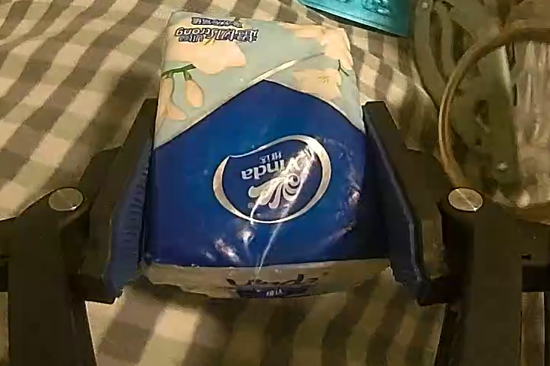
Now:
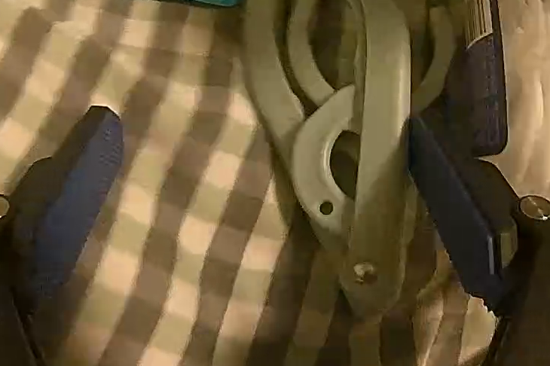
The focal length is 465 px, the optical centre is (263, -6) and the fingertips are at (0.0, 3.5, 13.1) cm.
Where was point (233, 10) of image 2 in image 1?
[406, 39]
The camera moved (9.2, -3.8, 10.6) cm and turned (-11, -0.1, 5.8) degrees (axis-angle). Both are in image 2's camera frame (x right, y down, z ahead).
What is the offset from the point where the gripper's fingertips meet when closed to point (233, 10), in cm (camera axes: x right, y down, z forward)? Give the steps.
In image 1: (406, 39)
Lens distortion: small
Without the rotation = (406, 39) rotated by (11, 0.1, -5.8) degrees = (407, -65)
Parallax in x = 407 − 233 = 174 px
Pixels from centre = 407 − 263 = 144 px
Depth = (focal length × move right − pixels from centre × move ahead) / parallax = (465 × 9.2 − 144 × 10.6) / 174 = (4278 − 1526.4) / 174 = 2751.6 / 174 = 15.8 cm
Right of the camera = (x − centre x) × depth / focal length = (233 − 263) × 15.8 / 465 = -1.0 cm
Down from the camera = (y − centre y) × depth / focal length = (10 − (-6)) × 15.8 / 465 = 0.5 cm
Offset = (right, down, depth) − fingertips = (-1.0, 0.5, 15.8) − (0.0, 3.5, 13.1) = (-1.0, -3.0, 2.7) cm
Between the fingers? no
